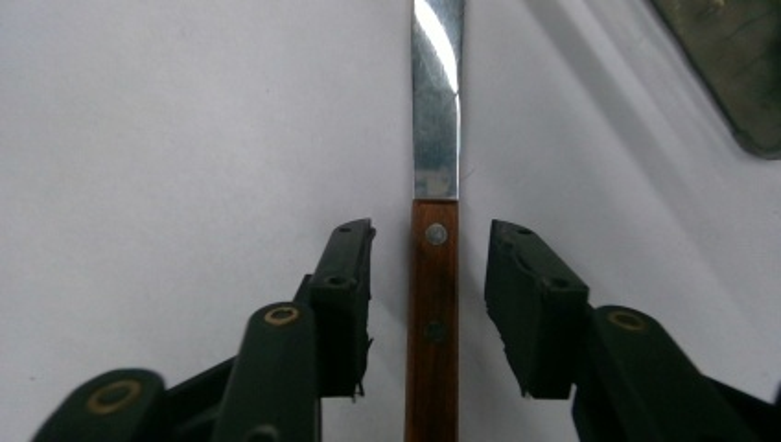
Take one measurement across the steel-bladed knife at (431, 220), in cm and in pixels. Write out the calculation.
True size ≈ 1.4 cm
Endpoints: (412, 220), (458, 221)
Size in the image = √((458 − 412)² + (221 − 220)²) = 46 px
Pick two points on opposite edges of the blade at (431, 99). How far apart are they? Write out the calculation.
True size ≈ 1.4 cm
Endpoints: (413, 99), (459, 99)
Size in the image = 459 − 413 = 46 px
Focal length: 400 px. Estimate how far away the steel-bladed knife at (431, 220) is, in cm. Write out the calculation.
Depth = focal length × true size ÷ size in the image = 400 × 1.4 ÷ 46 = 12.2 cm
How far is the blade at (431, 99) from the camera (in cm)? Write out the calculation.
Depth = focal length × true size ÷ size in the image = 400 × 1.4 ÷ 46 = 12.2 cm
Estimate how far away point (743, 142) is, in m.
0.121
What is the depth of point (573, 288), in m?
0.069
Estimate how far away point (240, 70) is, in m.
0.117
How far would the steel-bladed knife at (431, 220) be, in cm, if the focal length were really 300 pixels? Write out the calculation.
Depth = focal length × true size ÷ size in the image = 300 × 1.4 ÷ 46 = 9.1 cm
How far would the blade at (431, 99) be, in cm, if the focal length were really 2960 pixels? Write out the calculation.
Depth = focal length × true size ÷ size in the image = 2960 × 1.4 ÷ 46 = 90.1 cm
